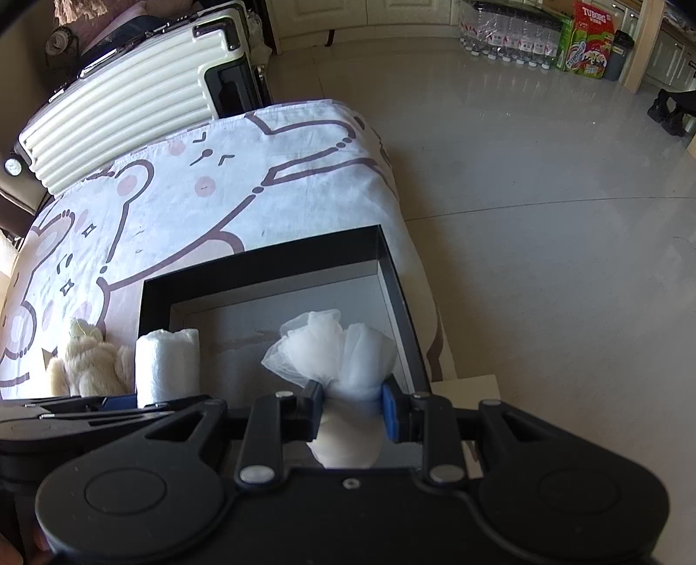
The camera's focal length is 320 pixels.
Operator: Could you tell me how far apart pixel <107, 331> and pixel <453, 210> really are? Tell me briefly.
Robot: Around 56.1 centimeters, point to point.
Operator: For this image, determine the depth of pixel <129, 113>. Answer in a sentence.
Robot: It's 36.8 centimeters away.
Operator: How far apart, point to point, are pixel <432, 27> and pixel <275, 472>? Tell me briefly.
Robot: Close to 149.5 centimeters.
Operator: Work out whether pixel <396, 61> or pixel <286, 287> is the more distant one. Answer in a sentence.
Robot: My answer is pixel <396, 61>.
Operator: Could you check which is nearer to the camera, pixel <432, 27> or pixel <275, 472>? Answer in a sentence.
Robot: Pixel <275, 472> is nearer.
Operator: please estimate depth for pixel <453, 210>
Tell me briefly.
Robot: Roughly 54.7 centimeters from the viewpoint.
Operator: Can you tell how far pixel <107, 331> is from the camera? Answer in a sentence.
Robot: I'd estimate 28.5 centimeters.
Operator: What is the true 3D distance from pixel <396, 61> to pixel <286, 287>? Answer in a sentence.
Robot: My estimate is 101.2 centimeters.
